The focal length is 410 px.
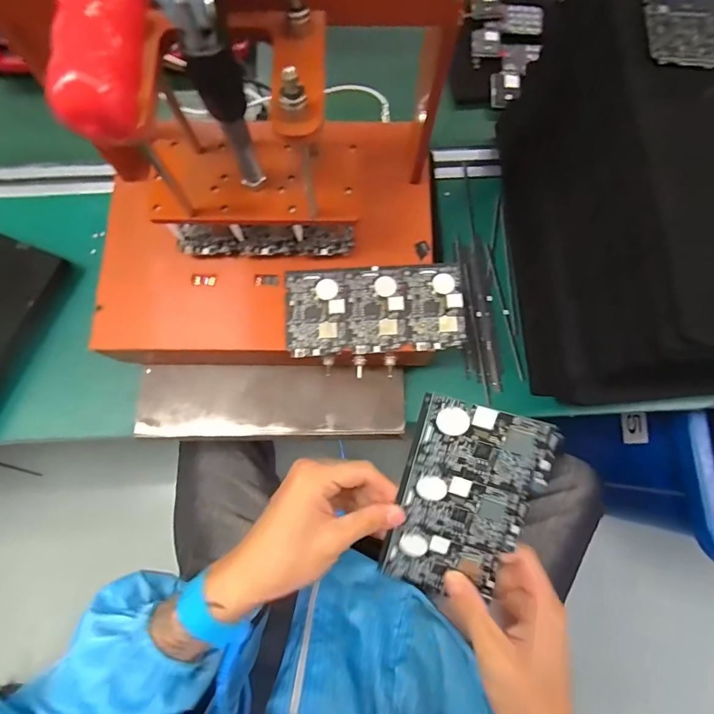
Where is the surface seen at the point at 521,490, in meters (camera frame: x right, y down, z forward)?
(0.106, 0.086, 0.267)

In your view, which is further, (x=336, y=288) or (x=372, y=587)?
(x=372, y=587)

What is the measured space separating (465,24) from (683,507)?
733 millimetres

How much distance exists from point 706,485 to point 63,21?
71.3 cm

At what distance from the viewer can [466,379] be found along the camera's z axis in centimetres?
45.5

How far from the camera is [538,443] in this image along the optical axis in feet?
0.825

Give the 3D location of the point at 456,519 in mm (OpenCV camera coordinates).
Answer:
(69, 113, 288)

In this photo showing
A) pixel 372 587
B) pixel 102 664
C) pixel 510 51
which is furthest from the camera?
pixel 510 51

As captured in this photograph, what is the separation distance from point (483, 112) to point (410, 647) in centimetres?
63.6

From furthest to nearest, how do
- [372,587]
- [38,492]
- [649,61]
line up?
[38,492], [372,587], [649,61]

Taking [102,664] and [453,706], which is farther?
[453,706]

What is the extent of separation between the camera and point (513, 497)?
0.270 meters

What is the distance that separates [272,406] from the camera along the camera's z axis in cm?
43.2

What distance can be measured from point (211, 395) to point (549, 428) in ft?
1.077

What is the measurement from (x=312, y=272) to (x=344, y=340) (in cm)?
7.4

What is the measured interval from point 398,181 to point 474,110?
235 millimetres

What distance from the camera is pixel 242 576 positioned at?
274mm

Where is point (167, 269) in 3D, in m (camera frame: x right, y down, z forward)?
(-0.184, -0.085, 0.401)

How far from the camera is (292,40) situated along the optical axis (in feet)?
0.824

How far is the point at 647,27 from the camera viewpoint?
32.2 cm

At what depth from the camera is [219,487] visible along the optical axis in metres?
0.549

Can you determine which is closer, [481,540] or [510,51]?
[481,540]

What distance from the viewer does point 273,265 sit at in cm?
39.8
